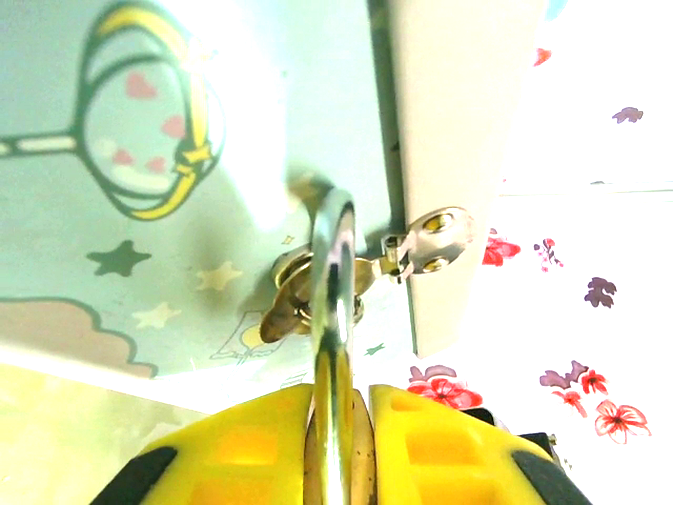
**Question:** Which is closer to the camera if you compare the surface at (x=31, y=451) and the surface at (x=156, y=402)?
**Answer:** the surface at (x=31, y=451)

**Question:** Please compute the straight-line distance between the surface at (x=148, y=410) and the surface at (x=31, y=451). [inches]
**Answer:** 2.0 inches

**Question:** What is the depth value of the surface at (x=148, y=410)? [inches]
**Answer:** 6.6 inches

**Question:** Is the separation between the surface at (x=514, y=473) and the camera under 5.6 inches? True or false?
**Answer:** true

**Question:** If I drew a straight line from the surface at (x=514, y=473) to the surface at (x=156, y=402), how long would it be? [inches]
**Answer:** 6.1 inches

